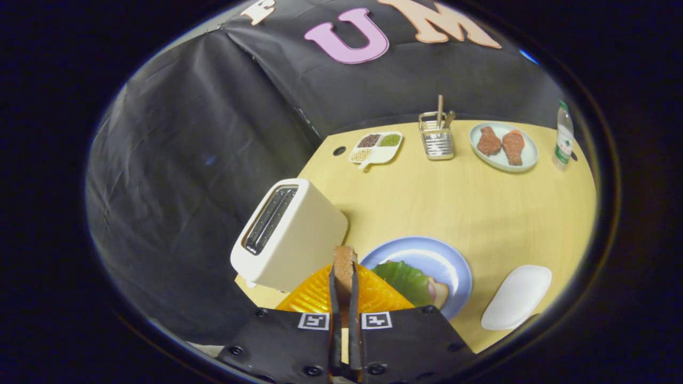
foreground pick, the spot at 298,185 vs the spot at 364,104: The spot at 298,185
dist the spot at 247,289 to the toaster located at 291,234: 360 mm
